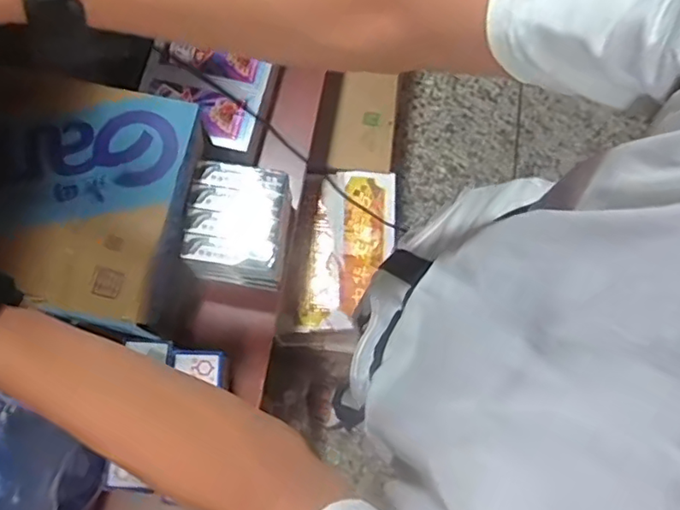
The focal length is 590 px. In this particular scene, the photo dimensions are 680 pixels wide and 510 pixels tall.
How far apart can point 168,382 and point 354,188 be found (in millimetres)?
808

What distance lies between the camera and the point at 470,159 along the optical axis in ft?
5.874

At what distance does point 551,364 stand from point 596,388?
35 mm

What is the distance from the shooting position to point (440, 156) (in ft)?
5.865

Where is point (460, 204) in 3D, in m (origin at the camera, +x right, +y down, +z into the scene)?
(0.135, -0.058, 0.674)

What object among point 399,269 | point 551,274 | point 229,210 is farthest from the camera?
point 229,210

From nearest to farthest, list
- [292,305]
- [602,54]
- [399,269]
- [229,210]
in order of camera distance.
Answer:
[602,54]
[399,269]
[229,210]
[292,305]

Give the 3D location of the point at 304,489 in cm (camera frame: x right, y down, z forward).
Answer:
(-2.3, 15.1, 37.8)

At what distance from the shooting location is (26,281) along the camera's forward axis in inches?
26.69

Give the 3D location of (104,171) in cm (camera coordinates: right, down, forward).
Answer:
(-29.6, -10.5, 72.0)

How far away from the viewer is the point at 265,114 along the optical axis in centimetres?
93.1

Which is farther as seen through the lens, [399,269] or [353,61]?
[399,269]

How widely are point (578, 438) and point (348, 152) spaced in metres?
0.938

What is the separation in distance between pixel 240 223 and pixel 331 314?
340 mm

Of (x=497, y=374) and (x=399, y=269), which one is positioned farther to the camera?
(x=399, y=269)

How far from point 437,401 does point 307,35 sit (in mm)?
260

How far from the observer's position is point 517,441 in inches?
11.99

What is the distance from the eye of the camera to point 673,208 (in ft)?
0.856

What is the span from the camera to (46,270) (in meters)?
0.684

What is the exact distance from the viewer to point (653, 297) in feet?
0.855

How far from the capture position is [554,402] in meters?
0.293

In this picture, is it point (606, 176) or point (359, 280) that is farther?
point (359, 280)

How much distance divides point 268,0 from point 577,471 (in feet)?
1.013
